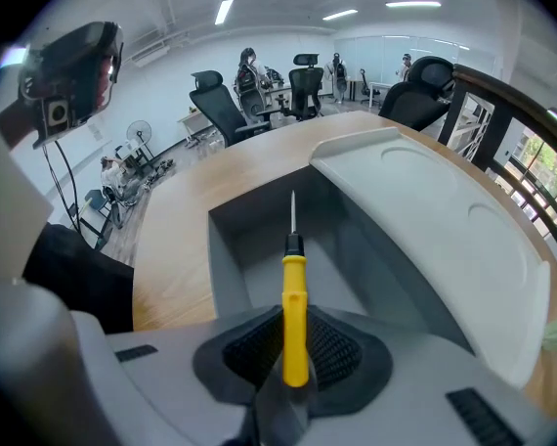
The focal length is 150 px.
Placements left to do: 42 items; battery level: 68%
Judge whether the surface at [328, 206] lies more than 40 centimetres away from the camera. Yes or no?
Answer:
no
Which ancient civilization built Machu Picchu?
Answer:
The Inca
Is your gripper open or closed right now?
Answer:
It is closed around an object.
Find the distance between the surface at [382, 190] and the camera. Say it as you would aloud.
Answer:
ten centimetres
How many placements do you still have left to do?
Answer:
42 items
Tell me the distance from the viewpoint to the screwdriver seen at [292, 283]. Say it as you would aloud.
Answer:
eleven centimetres
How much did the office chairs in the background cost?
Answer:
I can't tell from the photo.
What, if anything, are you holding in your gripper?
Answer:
A yellow and black screwdriver
